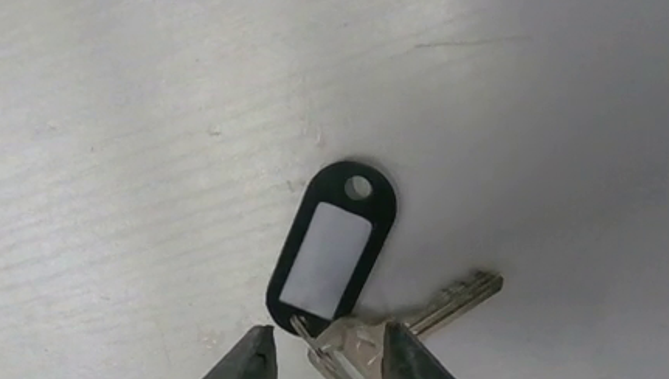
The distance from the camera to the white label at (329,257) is 0.166 m.
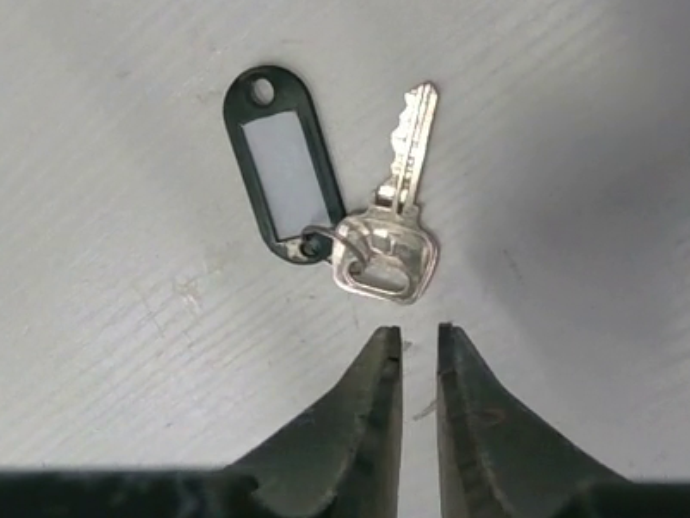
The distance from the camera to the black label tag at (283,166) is 0.186 m.
